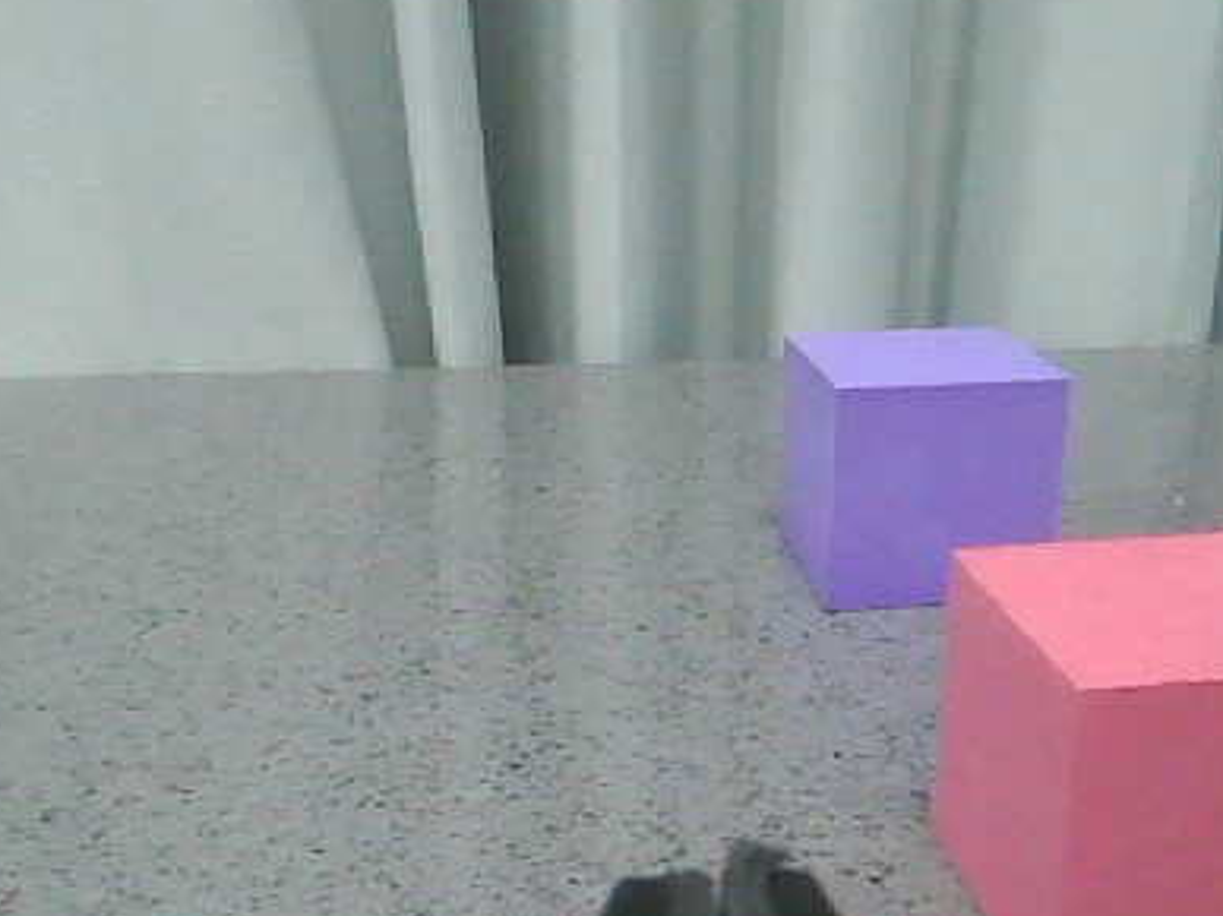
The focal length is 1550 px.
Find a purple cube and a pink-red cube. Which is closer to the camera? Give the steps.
Purple cube: at (921, 431), depth ≈ 38.5 cm
Pink-red cube: at (1189, 734), depth ≈ 23.2 cm
Comparison: 23.2 < 38.5
Answer: pink-red cube
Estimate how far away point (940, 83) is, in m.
0.655
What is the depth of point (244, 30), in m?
0.575
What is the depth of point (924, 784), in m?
0.319
